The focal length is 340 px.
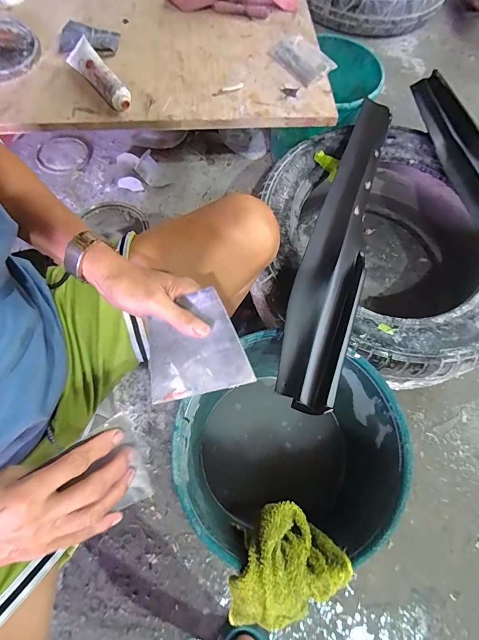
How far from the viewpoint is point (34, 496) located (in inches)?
10.36

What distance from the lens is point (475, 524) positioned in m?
0.683

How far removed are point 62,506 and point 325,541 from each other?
1.073 feet

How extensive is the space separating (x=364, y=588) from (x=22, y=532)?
640 mm

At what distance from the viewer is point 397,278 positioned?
90.3cm

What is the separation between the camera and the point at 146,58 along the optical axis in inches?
24.61

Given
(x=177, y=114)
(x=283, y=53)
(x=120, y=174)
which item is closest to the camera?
(x=177, y=114)

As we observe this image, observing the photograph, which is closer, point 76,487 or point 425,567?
point 76,487

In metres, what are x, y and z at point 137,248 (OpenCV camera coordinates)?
(-0.126, -0.088, 0.422)

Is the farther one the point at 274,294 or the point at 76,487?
the point at 274,294

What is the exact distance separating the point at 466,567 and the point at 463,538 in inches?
1.92

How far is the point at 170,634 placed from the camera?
0.604 metres

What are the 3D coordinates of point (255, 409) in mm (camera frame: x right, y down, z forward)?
(32, 172, 655)

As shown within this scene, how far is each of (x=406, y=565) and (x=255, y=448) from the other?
0.376m

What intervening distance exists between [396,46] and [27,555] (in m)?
1.756

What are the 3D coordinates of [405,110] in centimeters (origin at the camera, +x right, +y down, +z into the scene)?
(64.7, -81.2, 131.9)

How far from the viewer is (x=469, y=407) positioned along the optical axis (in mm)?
772

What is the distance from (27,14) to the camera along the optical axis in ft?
2.162

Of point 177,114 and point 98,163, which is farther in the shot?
point 98,163

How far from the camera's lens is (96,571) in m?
0.636

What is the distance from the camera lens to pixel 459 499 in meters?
0.695

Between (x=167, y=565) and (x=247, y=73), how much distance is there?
3.055 feet

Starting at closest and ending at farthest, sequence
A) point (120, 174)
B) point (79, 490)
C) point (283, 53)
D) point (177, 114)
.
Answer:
point (79, 490), point (177, 114), point (283, 53), point (120, 174)
